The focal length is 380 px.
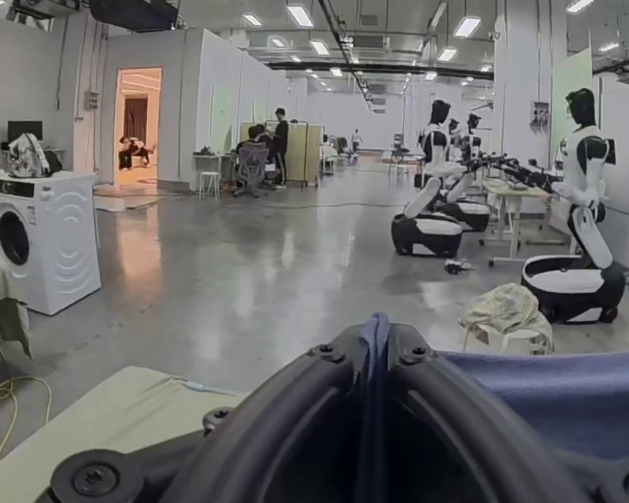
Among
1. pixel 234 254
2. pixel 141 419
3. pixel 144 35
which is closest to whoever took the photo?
pixel 141 419

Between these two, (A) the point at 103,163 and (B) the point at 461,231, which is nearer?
(B) the point at 461,231

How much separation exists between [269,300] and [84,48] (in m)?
6.579

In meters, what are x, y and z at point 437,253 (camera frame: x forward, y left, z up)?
(3.679, -1.208, -0.044)

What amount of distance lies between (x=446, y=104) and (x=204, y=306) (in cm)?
294.9

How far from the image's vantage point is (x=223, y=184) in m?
7.159

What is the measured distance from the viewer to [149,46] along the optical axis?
637.0 centimetres

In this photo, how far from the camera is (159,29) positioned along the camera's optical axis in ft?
20.547

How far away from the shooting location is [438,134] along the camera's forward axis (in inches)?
133.99

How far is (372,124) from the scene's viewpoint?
7.658 meters

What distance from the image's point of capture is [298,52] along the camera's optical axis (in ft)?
25.053

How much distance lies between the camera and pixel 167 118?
22.064ft

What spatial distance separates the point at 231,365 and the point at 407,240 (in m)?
2.329

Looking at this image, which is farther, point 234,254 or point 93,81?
point 93,81

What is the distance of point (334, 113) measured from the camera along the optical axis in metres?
7.682

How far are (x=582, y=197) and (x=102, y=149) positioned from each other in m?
8.064

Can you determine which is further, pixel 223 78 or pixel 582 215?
pixel 223 78

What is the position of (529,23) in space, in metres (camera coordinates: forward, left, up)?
(4.501, -3.299, 3.458)

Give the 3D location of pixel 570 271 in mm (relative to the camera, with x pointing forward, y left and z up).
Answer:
(2165, -1669, -211)

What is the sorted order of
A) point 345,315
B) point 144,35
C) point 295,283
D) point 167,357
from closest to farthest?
point 167,357, point 345,315, point 295,283, point 144,35

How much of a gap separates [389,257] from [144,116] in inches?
239.78

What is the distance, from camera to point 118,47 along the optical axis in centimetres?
642.0

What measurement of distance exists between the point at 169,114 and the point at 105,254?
4181 mm
